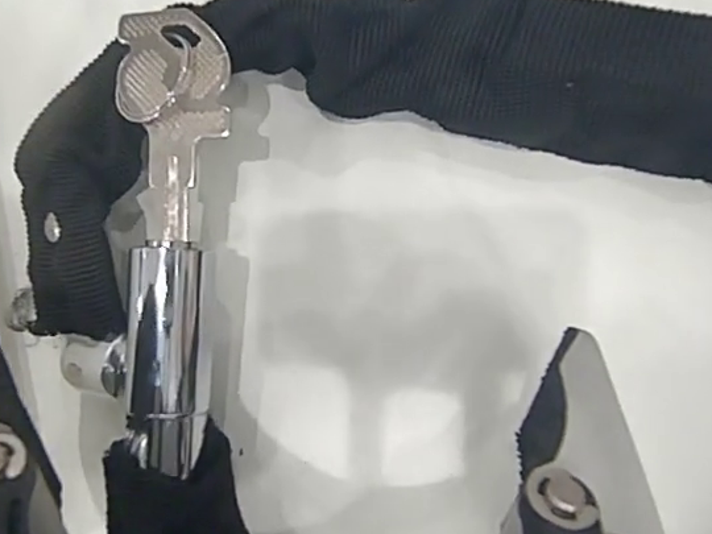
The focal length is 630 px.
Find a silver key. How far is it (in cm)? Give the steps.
Pixel: (174, 73)
Endpoints: (168, 242), (174, 9)
Size in pixels = sqrt((174 - 168)^2 + (242 - 9)^2) = 233 px
Real size ≈ 4.9 cm
Distance = focal length * real size / size in pixels = 630 * 4.9 / 233 = 13.2 cm
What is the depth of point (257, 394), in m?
0.15
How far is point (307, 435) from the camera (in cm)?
14.5
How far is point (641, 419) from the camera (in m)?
0.13
